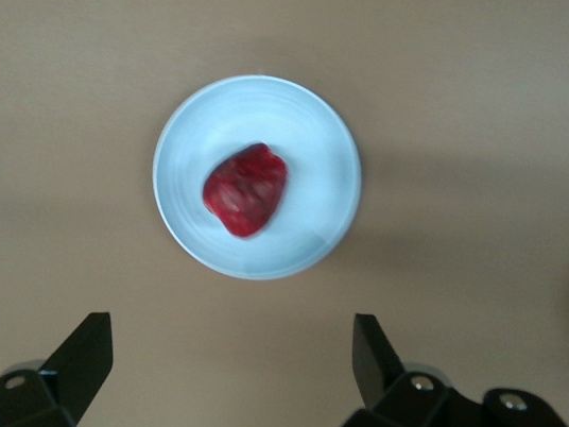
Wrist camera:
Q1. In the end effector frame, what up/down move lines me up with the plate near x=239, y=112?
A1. 11.0 cm up

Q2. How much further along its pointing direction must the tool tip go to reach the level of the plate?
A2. 24.9 cm

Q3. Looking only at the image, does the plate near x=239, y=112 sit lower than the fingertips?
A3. no

